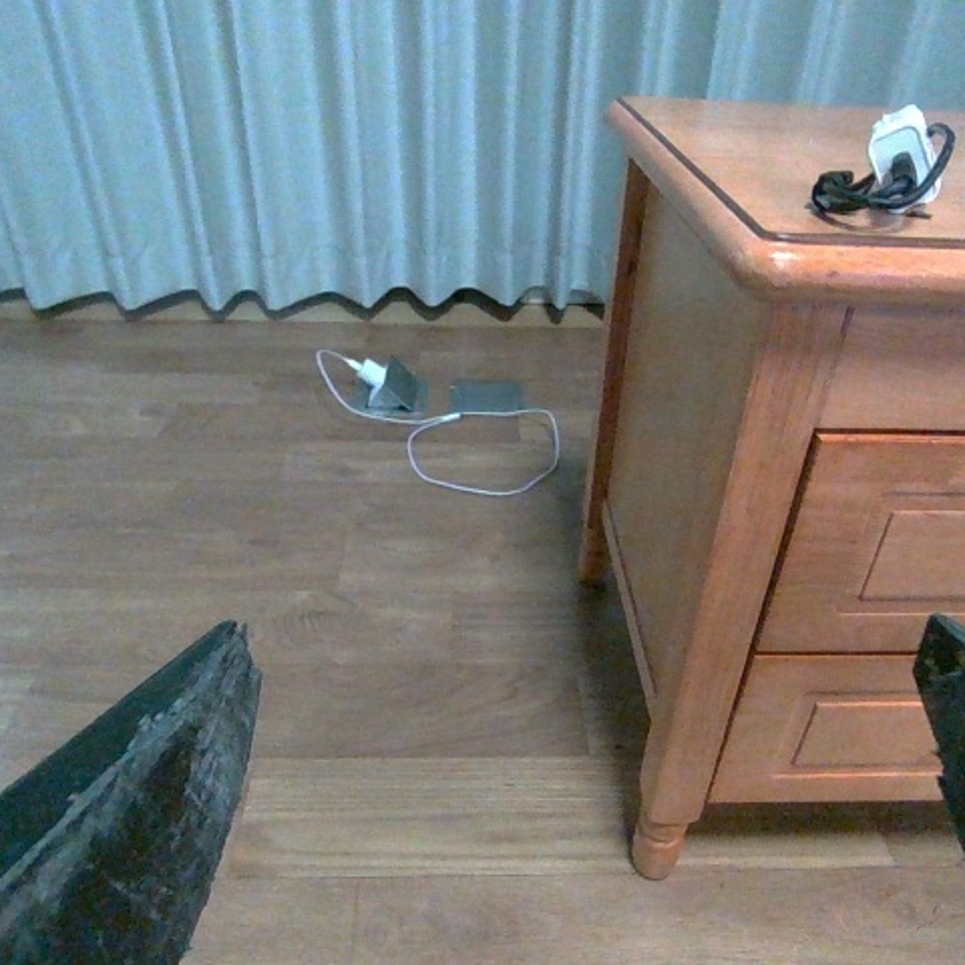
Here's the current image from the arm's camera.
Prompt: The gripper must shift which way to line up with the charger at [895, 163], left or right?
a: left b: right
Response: b: right

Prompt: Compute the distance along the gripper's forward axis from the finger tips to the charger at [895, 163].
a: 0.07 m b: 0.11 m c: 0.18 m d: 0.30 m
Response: d: 0.30 m

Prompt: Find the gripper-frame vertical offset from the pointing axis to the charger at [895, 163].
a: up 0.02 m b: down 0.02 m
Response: a: up 0.02 m

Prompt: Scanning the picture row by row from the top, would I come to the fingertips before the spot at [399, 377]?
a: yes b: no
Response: b: no

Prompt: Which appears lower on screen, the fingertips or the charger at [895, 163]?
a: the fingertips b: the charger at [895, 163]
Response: a: the fingertips

